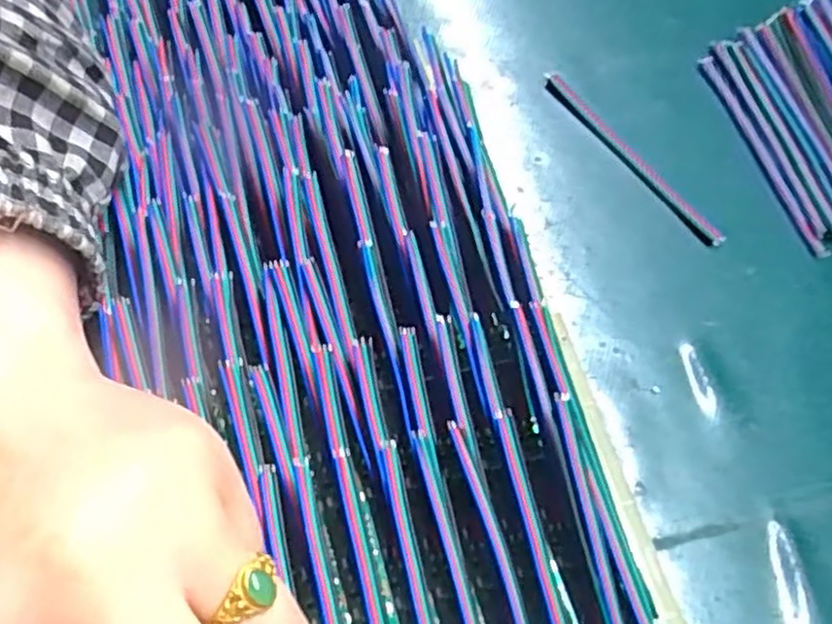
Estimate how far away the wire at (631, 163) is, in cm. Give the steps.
Endpoints: (545, 76), (718, 245)
Real size ≈ 9.5 cm
Size in the image = √((718 − 545)² + (245 − 76)²) = 242 px
Focal length ≈ 720 px
Depth = focal length × real size ÷ size in the image = 720 × 9.5 ÷ 242 = 28.3 cm
